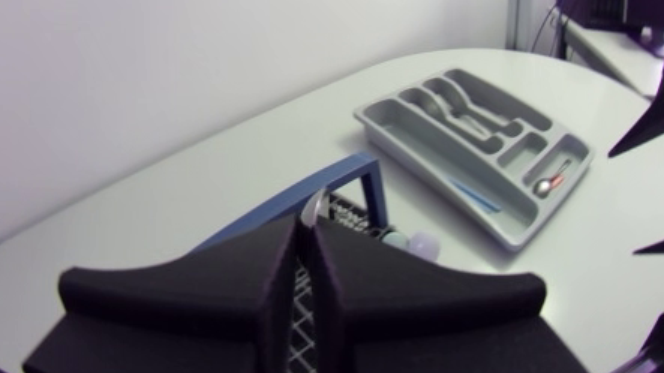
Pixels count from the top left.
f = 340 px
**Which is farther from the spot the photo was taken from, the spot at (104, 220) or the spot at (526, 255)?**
spot at (104, 220)

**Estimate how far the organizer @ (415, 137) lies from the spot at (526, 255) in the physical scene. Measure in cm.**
28.8

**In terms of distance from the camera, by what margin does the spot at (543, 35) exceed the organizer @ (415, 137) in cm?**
64.1

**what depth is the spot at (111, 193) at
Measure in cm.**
57.6

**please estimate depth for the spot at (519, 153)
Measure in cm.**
50.7

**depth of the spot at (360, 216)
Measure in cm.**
32.5

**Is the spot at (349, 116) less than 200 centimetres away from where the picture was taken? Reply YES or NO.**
YES

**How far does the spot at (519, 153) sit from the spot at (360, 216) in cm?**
34.8

